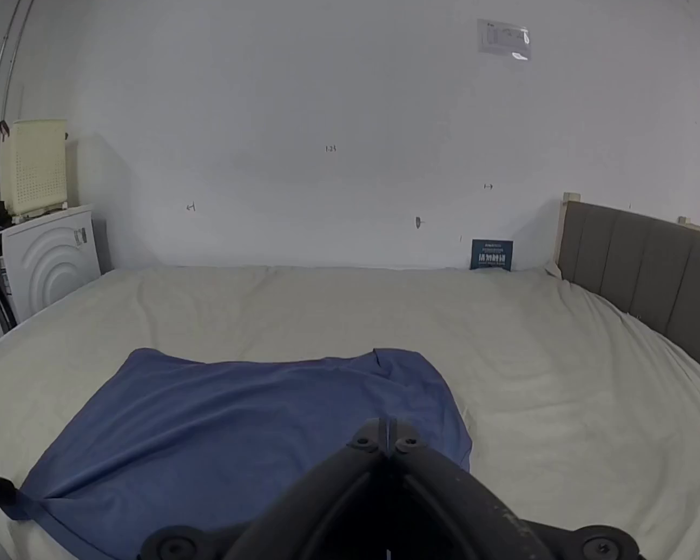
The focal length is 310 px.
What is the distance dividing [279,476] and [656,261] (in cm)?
88.7

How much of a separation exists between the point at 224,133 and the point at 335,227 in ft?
2.04

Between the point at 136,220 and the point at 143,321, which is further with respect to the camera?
the point at 136,220

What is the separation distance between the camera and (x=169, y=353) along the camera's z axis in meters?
0.58

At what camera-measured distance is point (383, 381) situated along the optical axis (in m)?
0.47

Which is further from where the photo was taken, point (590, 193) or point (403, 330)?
point (590, 193)

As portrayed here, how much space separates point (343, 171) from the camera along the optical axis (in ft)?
3.68

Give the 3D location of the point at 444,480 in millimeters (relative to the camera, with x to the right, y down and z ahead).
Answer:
(23, 51, 64)

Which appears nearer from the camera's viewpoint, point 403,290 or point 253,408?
point 253,408

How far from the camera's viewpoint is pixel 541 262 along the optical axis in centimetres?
112.4

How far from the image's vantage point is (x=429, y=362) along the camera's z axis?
1.706 ft

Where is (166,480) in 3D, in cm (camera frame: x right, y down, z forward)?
(-24.8, 25.1, 30.0)

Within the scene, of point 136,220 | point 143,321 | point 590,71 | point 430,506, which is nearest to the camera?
point 430,506

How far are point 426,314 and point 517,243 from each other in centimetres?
66.5

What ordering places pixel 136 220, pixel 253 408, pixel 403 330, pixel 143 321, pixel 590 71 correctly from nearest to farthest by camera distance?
1. pixel 253 408
2. pixel 403 330
3. pixel 143 321
4. pixel 590 71
5. pixel 136 220

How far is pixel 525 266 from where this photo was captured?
3.741ft

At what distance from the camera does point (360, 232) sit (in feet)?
3.90

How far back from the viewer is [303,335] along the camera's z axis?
662mm

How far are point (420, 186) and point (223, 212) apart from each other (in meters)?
0.81

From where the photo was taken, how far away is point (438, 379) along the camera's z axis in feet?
1.56

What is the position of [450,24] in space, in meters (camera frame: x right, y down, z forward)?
(0.347, -1.005, 0.882)

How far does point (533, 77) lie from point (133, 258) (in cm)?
201.4

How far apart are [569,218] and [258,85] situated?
131.9cm
